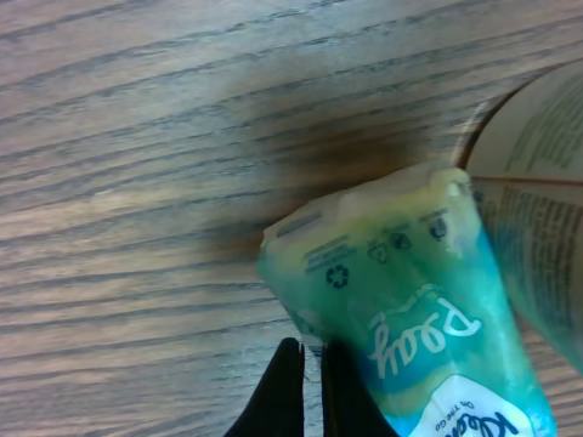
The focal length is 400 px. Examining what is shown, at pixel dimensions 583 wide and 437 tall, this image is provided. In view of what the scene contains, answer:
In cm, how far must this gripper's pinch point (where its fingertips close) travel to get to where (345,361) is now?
1.7

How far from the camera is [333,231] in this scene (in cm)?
8.3

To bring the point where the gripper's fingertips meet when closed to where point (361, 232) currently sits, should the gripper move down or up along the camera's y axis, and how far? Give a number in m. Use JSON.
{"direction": "up", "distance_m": 0.032}

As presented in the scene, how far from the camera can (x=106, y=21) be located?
9.8cm

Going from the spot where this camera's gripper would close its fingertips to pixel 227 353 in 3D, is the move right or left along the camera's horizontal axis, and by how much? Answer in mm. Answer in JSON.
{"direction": "left", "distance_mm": 27}

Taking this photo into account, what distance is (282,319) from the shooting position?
0.117m

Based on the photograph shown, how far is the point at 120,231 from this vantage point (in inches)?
4.38

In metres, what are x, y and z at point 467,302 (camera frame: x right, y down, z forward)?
(0.036, 0.017, 0.078)

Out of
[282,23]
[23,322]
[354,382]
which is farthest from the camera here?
[23,322]

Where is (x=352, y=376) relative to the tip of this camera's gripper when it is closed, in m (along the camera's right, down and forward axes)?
(0.004, -0.005, -0.022)

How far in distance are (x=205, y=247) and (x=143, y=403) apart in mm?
56

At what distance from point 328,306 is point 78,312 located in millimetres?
78

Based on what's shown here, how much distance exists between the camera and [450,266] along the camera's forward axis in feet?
0.253

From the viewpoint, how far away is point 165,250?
11.2 centimetres

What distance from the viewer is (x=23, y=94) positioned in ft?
0.338

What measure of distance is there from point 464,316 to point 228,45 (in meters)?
0.083

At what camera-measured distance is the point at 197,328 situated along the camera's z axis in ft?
0.387

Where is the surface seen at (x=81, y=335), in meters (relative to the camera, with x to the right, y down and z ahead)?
(-0.061, 0.034, 0.120)

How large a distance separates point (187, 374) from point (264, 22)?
4.00 inches

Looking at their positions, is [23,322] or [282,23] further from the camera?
[23,322]

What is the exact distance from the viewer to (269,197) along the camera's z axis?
10.7cm

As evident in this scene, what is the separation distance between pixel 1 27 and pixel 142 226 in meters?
0.057

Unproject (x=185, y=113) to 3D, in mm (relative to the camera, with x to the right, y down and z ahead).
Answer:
(-27, -27, 102)

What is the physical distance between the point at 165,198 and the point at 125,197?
1.1cm

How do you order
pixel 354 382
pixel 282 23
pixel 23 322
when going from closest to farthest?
pixel 354 382, pixel 282 23, pixel 23 322

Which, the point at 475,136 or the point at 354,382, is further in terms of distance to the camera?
the point at 475,136

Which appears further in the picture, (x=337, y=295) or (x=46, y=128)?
(x=46, y=128)
